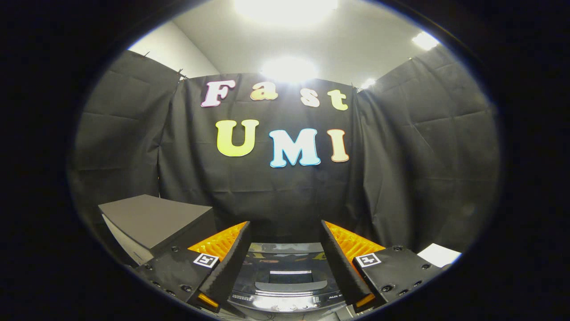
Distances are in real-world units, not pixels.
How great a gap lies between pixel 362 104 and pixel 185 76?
177.6cm

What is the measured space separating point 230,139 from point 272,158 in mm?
358

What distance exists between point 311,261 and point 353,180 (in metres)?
0.87

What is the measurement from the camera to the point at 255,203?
3.214 ft

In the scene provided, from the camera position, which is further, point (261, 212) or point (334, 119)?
point (334, 119)

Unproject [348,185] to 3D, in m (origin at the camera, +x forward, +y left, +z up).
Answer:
(1.128, -0.496, -0.180)

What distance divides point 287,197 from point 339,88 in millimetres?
1294

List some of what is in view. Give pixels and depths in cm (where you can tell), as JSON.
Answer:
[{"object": "white sheet", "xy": [438, 255]}, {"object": "black cloth wall", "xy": [401, 156], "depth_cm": 78.2}, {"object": "washing machine", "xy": [285, 278]}, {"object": "grey box", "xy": [151, 220]}]

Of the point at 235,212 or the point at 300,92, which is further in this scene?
the point at 300,92

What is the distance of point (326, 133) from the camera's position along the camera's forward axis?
1.12 m

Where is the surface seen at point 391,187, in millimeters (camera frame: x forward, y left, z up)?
(829, -713, -162)

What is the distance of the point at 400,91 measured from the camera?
0.68 meters

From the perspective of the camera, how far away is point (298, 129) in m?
1.09

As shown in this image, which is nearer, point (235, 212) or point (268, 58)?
point (235, 212)

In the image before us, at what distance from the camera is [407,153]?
2.389ft

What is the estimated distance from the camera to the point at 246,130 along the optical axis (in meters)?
1.04

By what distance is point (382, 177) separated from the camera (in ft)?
2.98

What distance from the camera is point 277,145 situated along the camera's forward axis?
105.4cm
